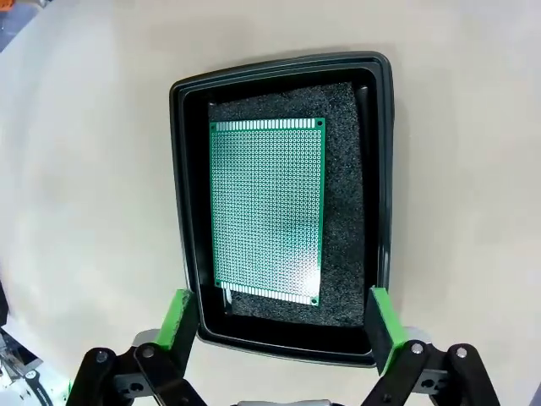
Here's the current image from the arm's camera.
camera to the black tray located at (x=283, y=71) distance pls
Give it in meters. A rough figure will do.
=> Around 0.16 meters.
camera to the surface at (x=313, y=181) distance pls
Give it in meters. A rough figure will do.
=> Around 0.19 meters.
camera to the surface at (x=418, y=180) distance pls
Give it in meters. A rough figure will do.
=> Around 0.17 meters.
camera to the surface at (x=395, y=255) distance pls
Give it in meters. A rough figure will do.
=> Around 0.19 meters.
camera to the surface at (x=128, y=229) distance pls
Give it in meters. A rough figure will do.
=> Around 0.26 meters.
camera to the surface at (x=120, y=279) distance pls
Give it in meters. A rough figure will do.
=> Around 0.28 meters.
